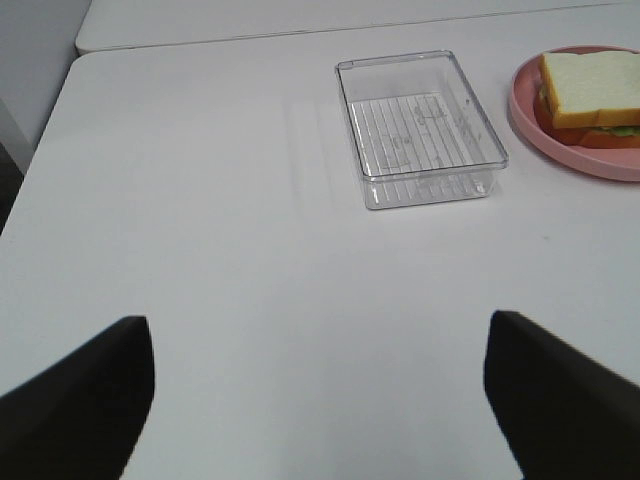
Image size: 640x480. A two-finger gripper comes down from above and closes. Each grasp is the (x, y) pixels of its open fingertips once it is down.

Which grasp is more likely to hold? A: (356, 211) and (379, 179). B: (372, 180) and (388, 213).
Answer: A

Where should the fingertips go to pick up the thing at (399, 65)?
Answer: [[322, 105], [363, 116]]

